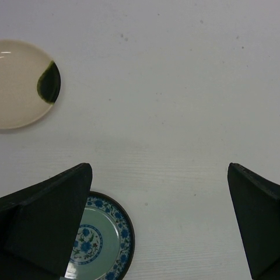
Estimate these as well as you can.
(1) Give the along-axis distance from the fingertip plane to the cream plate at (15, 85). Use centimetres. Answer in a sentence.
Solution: The forward offset of the cream plate at (15, 85) from the gripper's fingertips along the gripper's pointing direction is 21.2 centimetres.
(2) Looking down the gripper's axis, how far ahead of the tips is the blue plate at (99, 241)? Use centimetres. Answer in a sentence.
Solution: Depth-wise, along the approach, the blue plate at (99, 241) lies in front of the fingers by 1.5 centimetres.
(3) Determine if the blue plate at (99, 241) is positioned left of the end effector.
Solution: yes
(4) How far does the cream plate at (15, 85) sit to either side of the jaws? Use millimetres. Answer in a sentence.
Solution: Measured left/right from the fingertips, the cream plate at (15, 85) sits 234 millimetres left.
